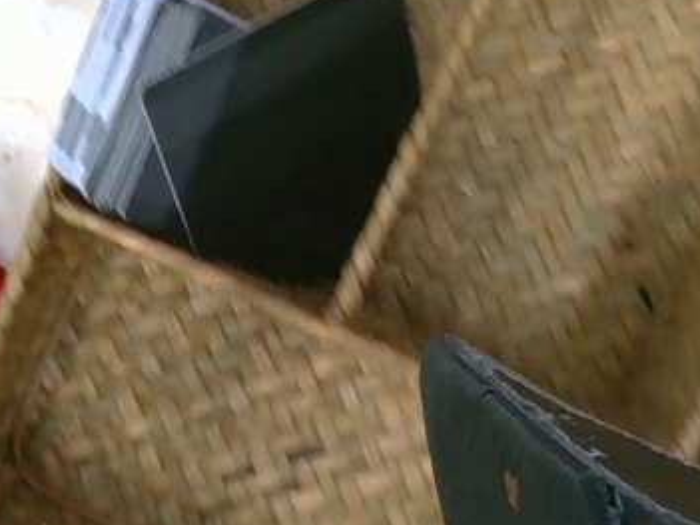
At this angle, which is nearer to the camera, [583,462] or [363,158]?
[583,462]

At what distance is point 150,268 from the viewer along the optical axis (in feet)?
0.90

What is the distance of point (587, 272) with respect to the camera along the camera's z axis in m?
0.27

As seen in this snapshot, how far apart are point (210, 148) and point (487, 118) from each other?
0.09 metres

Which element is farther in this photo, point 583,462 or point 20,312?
point 20,312

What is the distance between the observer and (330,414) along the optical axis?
27.6 cm

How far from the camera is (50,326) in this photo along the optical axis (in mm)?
272

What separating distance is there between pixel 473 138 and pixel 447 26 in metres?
0.04

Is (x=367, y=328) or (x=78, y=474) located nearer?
(x=367, y=328)

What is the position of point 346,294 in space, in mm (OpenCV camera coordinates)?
(-2, 8, 215)

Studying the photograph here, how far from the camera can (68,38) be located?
27.1 centimetres

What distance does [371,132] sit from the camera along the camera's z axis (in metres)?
0.25

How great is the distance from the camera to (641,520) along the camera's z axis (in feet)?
0.26

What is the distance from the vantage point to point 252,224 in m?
0.24

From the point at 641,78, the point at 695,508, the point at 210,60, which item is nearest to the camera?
the point at 695,508

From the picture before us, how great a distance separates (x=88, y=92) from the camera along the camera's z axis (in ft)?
0.67

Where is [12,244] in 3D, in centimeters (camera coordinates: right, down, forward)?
(-11.3, -0.6, 27.7)

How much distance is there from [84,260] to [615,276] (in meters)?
0.16

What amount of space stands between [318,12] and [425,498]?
0.15m

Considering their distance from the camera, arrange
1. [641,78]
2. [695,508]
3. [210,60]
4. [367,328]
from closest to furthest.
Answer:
1. [695,508]
2. [210,60]
3. [367,328]
4. [641,78]

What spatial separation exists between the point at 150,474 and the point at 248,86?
0.437ft

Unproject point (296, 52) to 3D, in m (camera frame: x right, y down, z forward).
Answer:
(-0.015, -0.057, 0.233)

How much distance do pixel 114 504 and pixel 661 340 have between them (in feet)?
0.58
